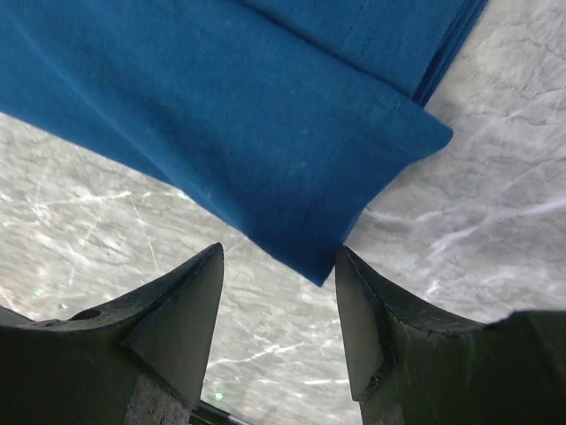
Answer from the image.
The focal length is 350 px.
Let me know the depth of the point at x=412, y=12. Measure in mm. 104 mm.
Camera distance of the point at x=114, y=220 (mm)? 223 mm.
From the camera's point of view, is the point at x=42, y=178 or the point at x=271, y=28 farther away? The point at x=42, y=178.
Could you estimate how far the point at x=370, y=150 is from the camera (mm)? 134 mm.
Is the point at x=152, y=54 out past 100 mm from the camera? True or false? True.
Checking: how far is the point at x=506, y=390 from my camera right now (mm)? 36 mm.
